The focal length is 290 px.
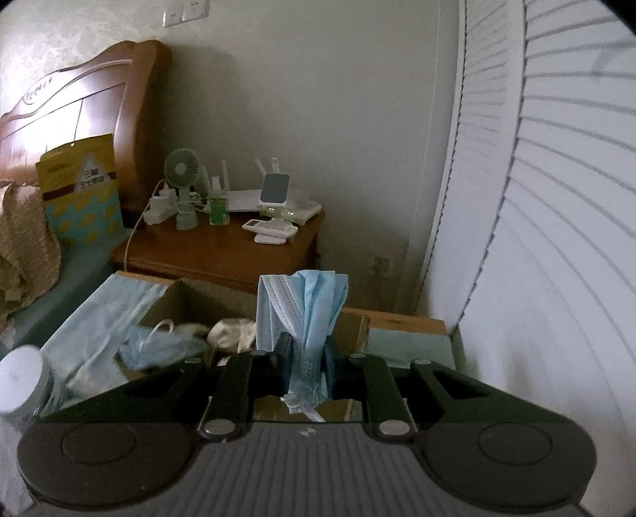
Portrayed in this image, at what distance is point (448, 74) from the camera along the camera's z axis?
1.923 ft

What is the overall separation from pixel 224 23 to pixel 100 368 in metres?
0.94

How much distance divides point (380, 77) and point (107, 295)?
81.2cm

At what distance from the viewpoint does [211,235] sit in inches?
28.13

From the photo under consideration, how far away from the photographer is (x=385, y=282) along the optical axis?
986mm

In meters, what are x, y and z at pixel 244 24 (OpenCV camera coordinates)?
(-0.193, -0.735, 0.632)

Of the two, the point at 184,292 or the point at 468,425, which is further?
the point at 184,292

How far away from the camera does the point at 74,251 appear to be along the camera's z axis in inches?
26.00

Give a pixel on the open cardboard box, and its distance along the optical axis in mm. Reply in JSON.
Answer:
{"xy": [354, 324], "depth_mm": 303}

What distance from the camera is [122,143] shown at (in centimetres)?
68.7

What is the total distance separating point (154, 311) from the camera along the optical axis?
29.5 cm

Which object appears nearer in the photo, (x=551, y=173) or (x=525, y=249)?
(x=551, y=173)

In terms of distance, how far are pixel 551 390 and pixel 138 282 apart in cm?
56.0

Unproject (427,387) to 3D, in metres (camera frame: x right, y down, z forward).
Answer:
(0.032, 0.031, 0.073)

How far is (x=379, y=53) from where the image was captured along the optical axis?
0.62 meters

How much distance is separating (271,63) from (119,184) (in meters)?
0.58

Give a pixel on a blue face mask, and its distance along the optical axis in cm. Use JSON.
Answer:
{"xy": [304, 314], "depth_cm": 12.8}

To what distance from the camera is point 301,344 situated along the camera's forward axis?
0.410ft

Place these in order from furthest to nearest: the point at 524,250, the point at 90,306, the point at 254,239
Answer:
1. the point at 254,239
2. the point at 90,306
3. the point at 524,250

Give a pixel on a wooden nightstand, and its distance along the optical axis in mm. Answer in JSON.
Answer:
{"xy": [223, 255], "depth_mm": 641}
